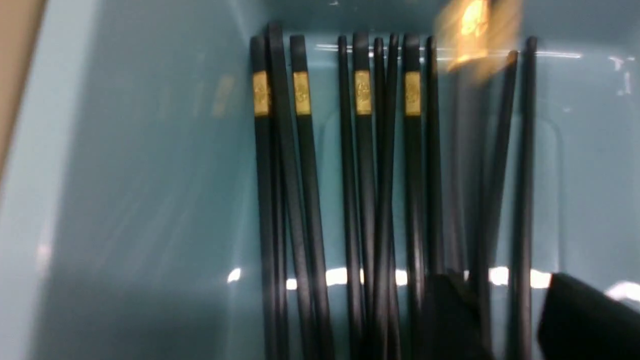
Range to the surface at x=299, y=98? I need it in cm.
Maybe 19.8 centimeters.

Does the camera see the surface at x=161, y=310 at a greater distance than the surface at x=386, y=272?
nope

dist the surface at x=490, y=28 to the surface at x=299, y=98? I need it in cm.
About 9.0 centimeters.

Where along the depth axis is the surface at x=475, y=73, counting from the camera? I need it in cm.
Around 20.4 centimeters.

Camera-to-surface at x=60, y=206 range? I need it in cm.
The depth is 10.5 centimeters.

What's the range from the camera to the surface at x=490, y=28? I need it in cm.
That's 20.3 centimeters.

